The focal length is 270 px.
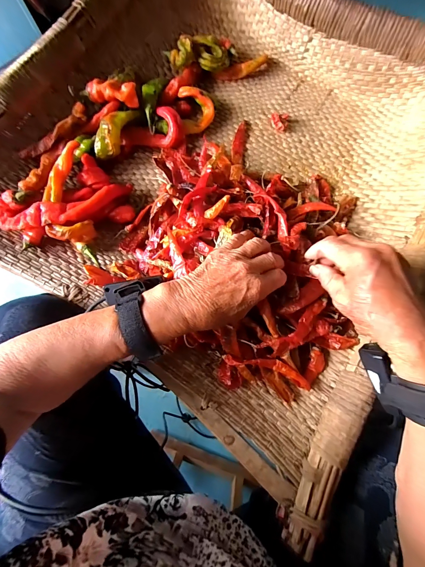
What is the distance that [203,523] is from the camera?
287 mm

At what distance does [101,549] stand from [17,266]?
32.7 cm

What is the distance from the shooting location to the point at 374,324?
9.26 inches

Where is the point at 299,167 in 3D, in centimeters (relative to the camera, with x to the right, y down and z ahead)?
(14.2, -19.0, 44.1)

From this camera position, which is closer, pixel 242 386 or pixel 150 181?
pixel 242 386

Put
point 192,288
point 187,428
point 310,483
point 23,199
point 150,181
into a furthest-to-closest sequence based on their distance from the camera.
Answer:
point 187,428 → point 150,181 → point 23,199 → point 310,483 → point 192,288

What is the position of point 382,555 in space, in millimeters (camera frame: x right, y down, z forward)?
(165, 262, 260)

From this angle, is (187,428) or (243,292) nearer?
(243,292)

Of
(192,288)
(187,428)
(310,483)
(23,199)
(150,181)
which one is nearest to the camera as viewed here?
(192,288)

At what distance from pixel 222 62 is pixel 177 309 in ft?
1.437

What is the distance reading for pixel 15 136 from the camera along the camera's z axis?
15.02 inches

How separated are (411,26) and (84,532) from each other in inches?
27.54

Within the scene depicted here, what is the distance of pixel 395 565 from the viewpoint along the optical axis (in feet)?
0.824

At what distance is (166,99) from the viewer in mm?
436

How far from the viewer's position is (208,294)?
26.3 centimetres

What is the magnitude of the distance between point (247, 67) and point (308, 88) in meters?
0.115

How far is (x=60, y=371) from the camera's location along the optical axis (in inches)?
9.53

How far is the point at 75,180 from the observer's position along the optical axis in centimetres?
41.6

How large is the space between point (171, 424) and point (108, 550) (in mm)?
448

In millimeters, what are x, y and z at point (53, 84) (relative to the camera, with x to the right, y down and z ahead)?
(-226, -282, 382)

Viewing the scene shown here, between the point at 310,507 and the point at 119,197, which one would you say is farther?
the point at 119,197

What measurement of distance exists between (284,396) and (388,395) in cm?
12.5

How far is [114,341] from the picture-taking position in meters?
0.248
